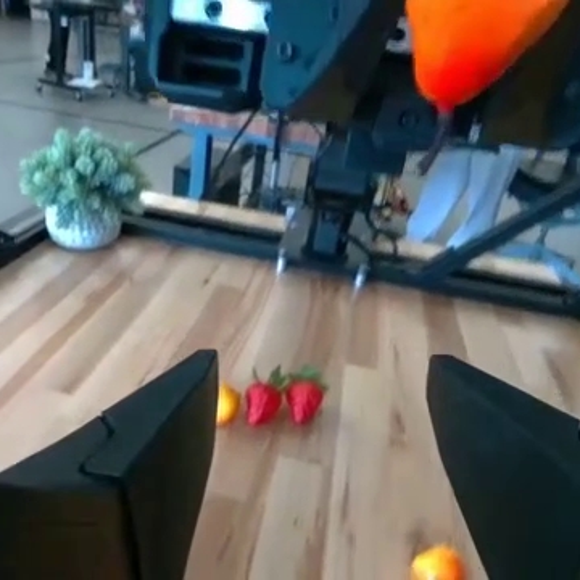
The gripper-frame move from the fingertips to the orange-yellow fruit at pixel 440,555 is 9 cm right, 20 cm down and 15 cm forward.
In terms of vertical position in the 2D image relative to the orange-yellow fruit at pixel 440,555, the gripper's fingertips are further up.
